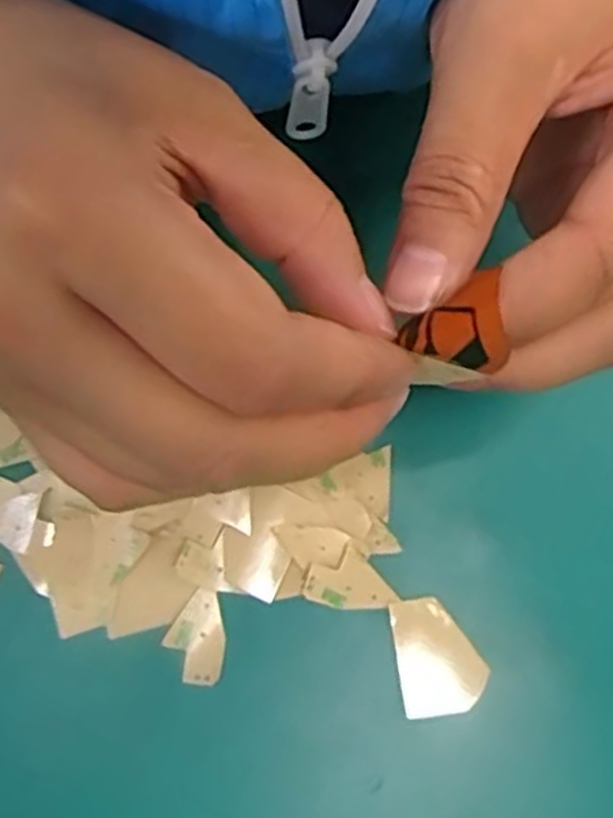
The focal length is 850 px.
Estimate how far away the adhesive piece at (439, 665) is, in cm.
22.6
